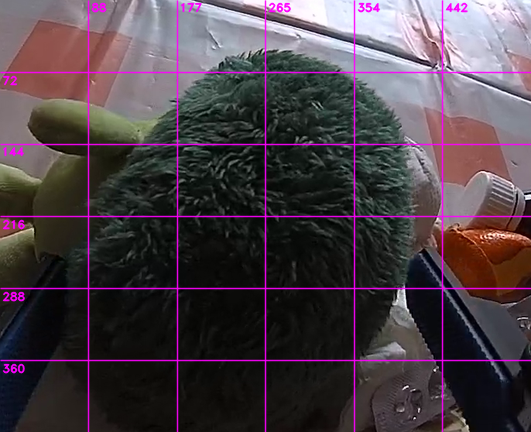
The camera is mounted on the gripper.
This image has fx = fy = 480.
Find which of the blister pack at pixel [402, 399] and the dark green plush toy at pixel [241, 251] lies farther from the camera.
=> the blister pack
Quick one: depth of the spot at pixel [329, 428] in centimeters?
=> approximately 12.2 centimetres
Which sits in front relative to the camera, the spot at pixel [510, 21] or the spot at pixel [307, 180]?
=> the spot at pixel [307, 180]
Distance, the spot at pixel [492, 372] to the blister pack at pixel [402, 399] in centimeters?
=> approximately 6.1 centimetres
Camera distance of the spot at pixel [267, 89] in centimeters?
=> approximately 9.6 centimetres
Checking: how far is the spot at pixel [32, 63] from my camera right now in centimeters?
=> approximately 20.5 centimetres
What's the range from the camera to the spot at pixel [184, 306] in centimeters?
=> approximately 8.2 centimetres
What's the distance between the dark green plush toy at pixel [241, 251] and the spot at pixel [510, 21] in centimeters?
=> approximately 42.8 centimetres
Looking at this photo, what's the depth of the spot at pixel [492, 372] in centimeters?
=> approximately 7.4 centimetres
